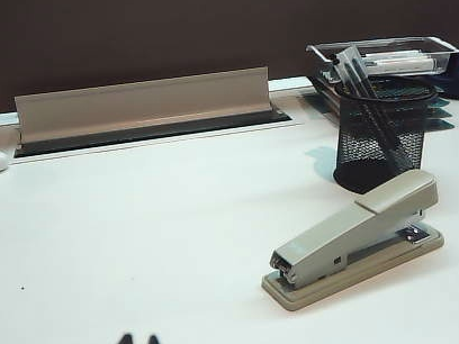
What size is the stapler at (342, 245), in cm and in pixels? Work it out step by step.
True size ≈ 15.1 cm
Edges: (262, 282), (436, 203)
Apparent size = √((436 − 262)² + (282 − 203)²) = 191 px
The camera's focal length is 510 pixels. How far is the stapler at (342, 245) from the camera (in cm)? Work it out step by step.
Distance = focal length × true size ÷ apparent size = 510 × 15.1 ÷ 191 = 40.3 cm
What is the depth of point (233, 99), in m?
0.775
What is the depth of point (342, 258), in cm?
38.3
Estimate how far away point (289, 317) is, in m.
0.359
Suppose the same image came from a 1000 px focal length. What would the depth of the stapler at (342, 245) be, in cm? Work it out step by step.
Distance = focal length × true size ÷ apparent size = 1000 × 15.1 ÷ 191 = 79.1 cm
